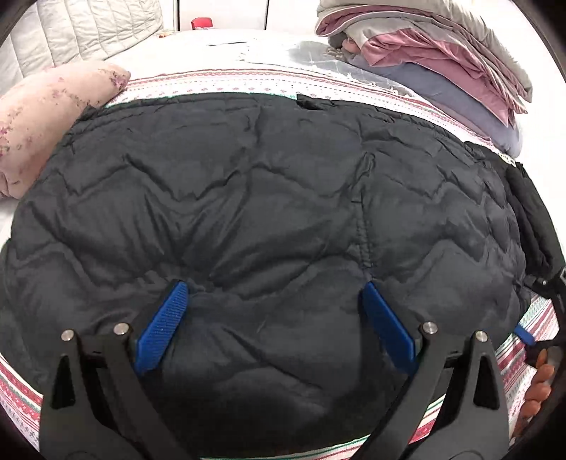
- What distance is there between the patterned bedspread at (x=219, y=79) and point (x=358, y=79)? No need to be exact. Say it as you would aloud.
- fourteen inches
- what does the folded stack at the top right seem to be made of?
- soft fabric
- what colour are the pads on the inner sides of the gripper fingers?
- they're bright blue.
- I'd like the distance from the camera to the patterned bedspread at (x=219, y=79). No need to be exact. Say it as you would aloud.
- fourteen inches
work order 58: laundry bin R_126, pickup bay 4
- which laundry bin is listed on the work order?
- the laundry bin listed is R_126.
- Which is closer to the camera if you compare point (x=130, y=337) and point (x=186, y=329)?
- point (x=130, y=337)
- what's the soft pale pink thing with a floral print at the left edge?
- pillow
